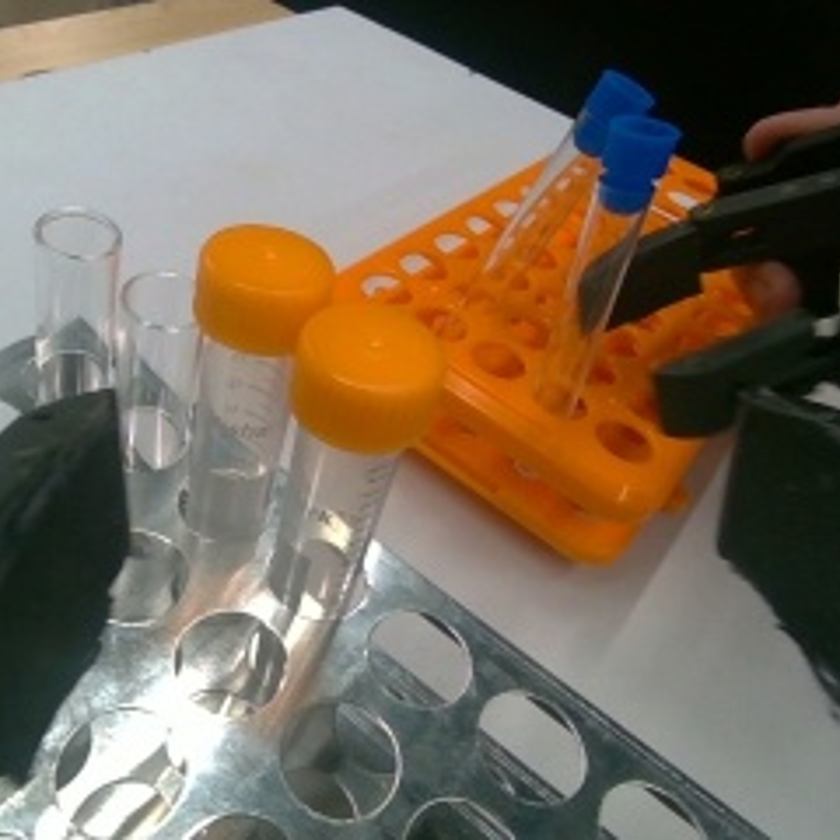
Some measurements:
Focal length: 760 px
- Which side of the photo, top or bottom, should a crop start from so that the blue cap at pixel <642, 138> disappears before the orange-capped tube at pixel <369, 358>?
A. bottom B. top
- B
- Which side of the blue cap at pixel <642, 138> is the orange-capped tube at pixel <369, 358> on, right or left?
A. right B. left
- B
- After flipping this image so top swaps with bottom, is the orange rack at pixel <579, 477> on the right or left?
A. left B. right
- B
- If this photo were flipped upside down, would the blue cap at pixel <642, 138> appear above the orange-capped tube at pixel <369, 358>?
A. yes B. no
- B
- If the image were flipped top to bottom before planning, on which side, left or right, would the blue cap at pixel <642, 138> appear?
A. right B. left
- A
